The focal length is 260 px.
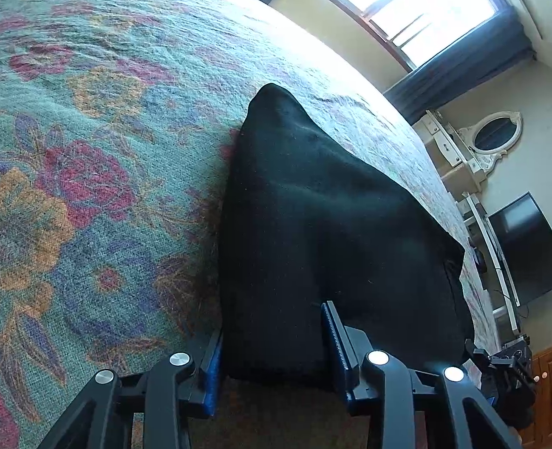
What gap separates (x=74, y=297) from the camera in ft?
0.293

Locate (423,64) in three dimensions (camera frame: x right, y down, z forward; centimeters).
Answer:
(171.0, -191.6, 228.5)

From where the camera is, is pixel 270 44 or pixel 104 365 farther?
pixel 270 44

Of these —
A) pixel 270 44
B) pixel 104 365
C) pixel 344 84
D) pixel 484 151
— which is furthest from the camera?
pixel 484 151

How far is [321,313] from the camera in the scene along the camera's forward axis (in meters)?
0.111

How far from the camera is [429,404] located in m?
0.057

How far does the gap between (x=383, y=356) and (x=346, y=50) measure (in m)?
3.263

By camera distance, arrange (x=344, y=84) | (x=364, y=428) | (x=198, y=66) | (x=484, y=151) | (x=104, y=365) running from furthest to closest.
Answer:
(x=484, y=151) → (x=344, y=84) → (x=198, y=66) → (x=364, y=428) → (x=104, y=365)

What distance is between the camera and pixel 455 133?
241.7 centimetres

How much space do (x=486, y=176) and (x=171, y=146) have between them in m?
2.934

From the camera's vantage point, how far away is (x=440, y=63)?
2162 mm

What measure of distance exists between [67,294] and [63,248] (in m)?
0.023

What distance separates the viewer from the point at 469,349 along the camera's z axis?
0.194 m

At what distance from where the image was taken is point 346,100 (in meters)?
0.602

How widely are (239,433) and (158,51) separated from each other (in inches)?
14.19

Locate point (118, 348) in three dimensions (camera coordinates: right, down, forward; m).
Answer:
(-0.071, 0.054, 0.091)

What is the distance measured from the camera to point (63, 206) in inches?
4.10

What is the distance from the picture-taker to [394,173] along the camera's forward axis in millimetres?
539

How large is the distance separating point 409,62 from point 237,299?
355.0 centimetres

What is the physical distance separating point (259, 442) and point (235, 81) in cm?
35.5

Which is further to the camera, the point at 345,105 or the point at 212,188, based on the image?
the point at 345,105

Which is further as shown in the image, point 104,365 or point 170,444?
point 104,365

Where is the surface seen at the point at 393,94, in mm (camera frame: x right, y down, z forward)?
(1402, -1592, 2650)
